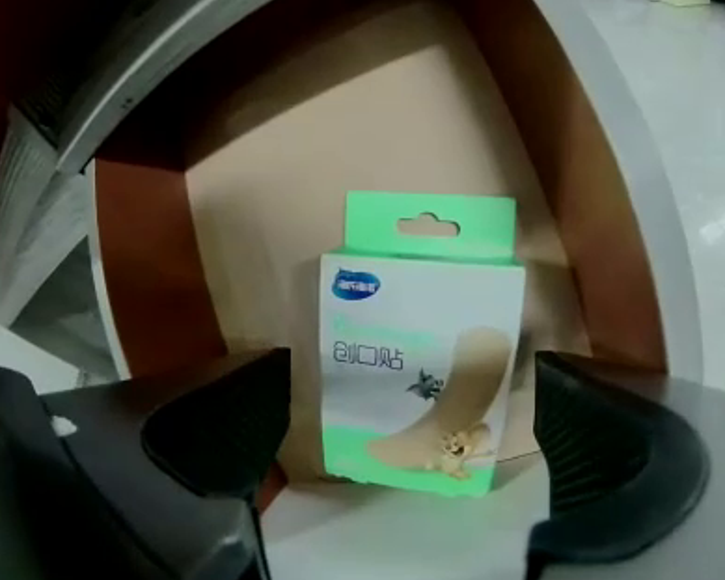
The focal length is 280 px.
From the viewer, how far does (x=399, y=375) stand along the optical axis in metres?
0.099

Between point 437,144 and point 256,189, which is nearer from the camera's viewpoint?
point 437,144

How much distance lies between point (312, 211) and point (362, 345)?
6.7cm

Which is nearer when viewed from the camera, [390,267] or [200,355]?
[390,267]

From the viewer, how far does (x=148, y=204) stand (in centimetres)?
13.0

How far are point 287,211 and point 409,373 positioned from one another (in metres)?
0.092

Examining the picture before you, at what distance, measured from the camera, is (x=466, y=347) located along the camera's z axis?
8.9cm

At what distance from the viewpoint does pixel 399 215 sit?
109mm

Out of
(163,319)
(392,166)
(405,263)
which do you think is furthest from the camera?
(163,319)

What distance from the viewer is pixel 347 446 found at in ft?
0.371

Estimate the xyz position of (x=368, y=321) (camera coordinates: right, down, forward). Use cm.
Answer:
(0.2, 1.1, 9.9)

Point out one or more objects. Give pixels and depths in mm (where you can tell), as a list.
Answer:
- packet (420,344): 94 mm
- open drawer (144,260)

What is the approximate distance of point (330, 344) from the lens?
0.106 m

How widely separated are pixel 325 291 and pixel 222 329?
9.7cm

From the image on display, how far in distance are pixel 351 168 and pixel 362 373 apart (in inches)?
3.36

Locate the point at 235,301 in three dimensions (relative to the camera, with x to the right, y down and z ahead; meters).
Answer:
(-0.070, 0.008, 0.157)

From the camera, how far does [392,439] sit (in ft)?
0.346

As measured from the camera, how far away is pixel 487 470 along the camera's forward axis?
9.7 centimetres
